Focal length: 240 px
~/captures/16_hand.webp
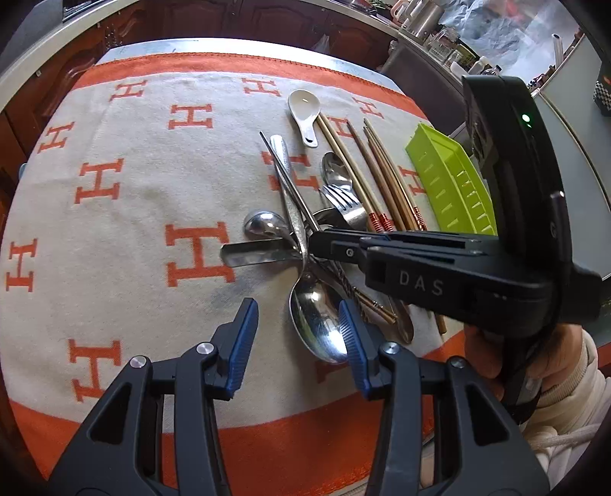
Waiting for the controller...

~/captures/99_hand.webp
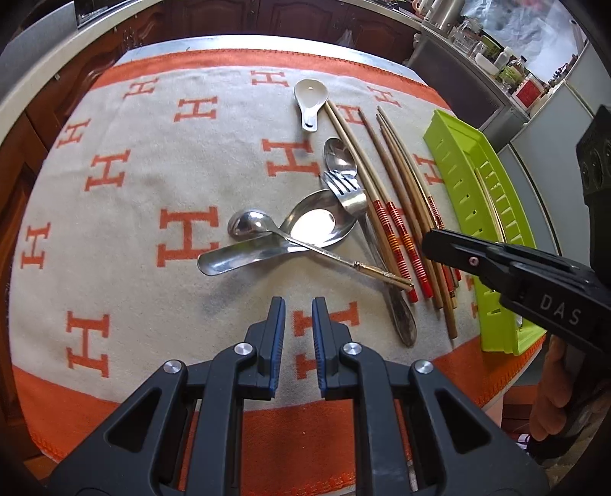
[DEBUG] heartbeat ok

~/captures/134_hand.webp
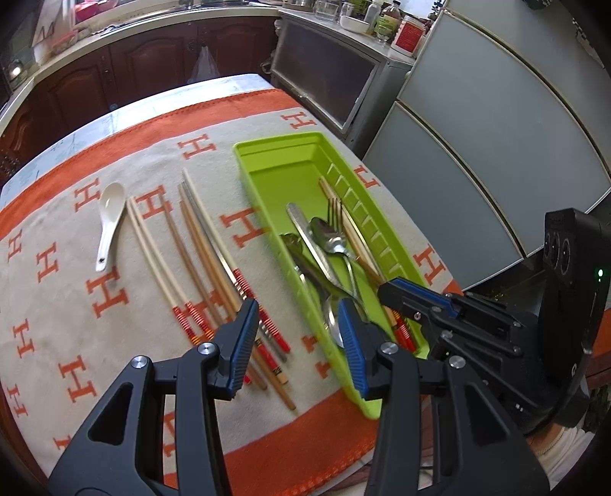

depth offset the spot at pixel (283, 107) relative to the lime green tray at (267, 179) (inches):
4
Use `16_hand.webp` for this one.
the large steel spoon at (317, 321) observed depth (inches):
5
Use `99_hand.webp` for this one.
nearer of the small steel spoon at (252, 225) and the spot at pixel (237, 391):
spot at pixel (237, 391)
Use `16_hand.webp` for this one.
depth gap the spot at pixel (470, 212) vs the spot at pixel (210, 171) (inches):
5
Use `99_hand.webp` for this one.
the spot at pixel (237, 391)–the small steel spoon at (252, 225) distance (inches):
4
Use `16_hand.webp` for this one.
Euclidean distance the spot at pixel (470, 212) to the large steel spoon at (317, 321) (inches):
12
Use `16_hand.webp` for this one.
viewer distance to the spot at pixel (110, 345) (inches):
4
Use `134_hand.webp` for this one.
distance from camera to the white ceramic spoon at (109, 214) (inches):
8
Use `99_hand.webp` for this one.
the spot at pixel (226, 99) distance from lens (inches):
9
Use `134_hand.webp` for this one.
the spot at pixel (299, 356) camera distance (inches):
8
